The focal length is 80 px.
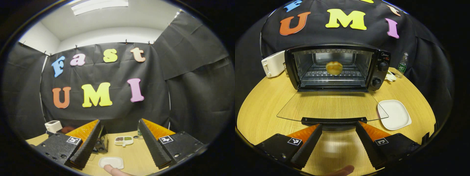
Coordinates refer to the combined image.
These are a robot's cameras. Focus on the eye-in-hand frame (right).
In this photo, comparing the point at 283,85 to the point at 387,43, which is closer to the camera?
the point at 283,85

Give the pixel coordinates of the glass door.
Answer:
(331,106)

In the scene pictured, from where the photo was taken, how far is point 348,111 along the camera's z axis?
0.739ft

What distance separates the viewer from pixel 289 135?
0.060 m

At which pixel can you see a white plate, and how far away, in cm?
(394, 114), 22.6 cm

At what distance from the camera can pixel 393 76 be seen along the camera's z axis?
1.425 ft

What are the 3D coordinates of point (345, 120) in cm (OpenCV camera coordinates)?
(-1.4, 7.8, 15.3)

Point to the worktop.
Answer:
(260, 107)

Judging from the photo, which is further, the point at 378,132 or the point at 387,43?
the point at 387,43

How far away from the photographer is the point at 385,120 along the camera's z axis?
206 millimetres

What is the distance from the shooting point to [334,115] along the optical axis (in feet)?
0.678

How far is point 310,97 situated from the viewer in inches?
9.74

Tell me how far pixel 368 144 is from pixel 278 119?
267mm

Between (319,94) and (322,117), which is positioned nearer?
(322,117)

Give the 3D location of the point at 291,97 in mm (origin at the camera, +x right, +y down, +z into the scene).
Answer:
(-229, 43, 228)

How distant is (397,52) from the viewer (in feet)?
1.991

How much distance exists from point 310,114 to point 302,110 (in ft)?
0.118

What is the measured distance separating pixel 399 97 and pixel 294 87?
438 millimetres

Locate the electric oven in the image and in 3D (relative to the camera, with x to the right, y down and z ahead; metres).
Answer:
(375, 73), at (0.077, -0.053, 0.244)

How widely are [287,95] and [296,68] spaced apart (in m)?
0.139

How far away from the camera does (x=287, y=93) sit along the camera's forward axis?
240mm
